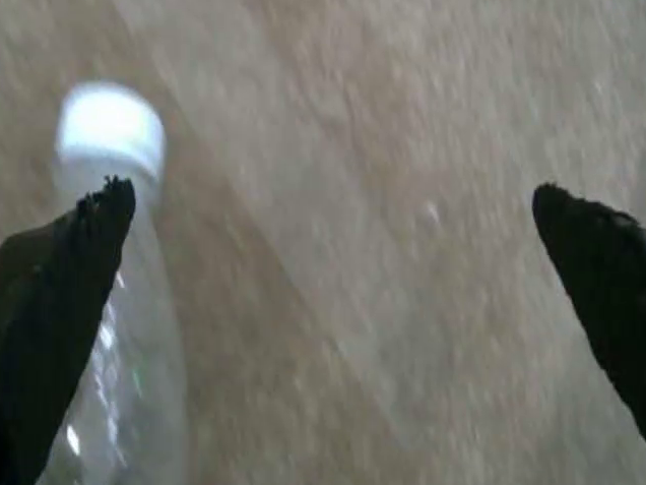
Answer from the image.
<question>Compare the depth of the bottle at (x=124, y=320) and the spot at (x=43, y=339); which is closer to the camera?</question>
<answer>spot at (x=43, y=339)</answer>
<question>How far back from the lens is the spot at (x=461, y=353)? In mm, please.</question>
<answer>239</answer>
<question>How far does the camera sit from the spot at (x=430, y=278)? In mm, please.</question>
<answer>241</answer>
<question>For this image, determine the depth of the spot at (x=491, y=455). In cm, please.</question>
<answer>23</answer>
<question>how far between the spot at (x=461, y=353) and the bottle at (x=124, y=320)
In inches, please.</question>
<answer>6</answer>
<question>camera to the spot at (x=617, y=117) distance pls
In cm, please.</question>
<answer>34</answer>
